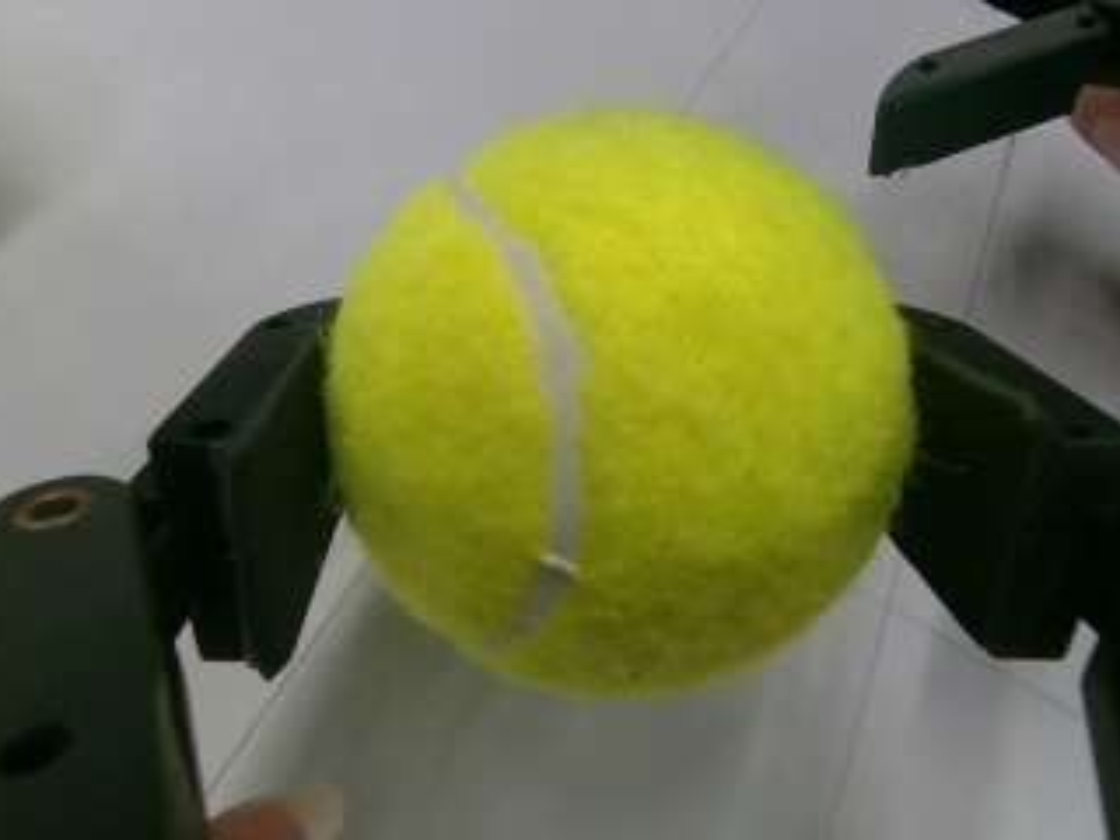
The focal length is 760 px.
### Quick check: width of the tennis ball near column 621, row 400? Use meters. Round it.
0.07

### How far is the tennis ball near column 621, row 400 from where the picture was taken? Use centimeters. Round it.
7

